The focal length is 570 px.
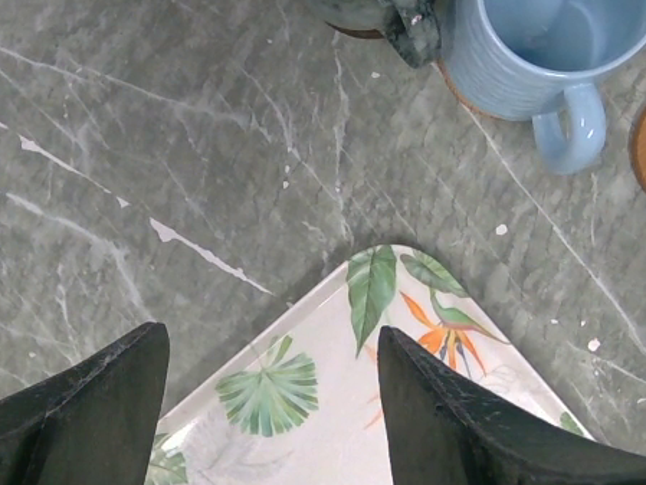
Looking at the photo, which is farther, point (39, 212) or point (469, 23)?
point (39, 212)

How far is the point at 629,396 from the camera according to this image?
14.43 inches

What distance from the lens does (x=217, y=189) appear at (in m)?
0.390

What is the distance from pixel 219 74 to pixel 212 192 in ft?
0.266

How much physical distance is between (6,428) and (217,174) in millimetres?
323

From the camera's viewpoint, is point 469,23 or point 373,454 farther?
point 373,454

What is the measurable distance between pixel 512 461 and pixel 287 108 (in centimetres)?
34.6

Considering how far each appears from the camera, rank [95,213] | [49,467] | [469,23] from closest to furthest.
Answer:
1. [49,467]
2. [469,23]
3. [95,213]

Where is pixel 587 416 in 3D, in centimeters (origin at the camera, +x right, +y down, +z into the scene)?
(17.2, 11.4, 36.9)

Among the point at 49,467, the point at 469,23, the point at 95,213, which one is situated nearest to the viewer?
the point at 49,467

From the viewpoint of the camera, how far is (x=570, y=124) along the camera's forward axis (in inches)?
11.58

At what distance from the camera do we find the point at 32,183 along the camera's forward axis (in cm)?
40.1

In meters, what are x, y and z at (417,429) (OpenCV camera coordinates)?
(0.017, 0.033, 0.099)

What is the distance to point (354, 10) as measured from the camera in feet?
1.066

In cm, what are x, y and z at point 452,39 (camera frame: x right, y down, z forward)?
(7.3, -11.5, 33.0)

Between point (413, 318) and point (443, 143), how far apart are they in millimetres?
117

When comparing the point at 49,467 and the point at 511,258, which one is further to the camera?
the point at 511,258

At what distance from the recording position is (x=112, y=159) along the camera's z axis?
1.299 ft

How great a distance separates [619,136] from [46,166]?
38.9 cm

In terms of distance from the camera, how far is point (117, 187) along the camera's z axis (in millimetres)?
395

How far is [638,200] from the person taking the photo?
367 millimetres

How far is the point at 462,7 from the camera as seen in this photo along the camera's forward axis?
0.986 feet

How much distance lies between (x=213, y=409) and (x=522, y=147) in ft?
0.888
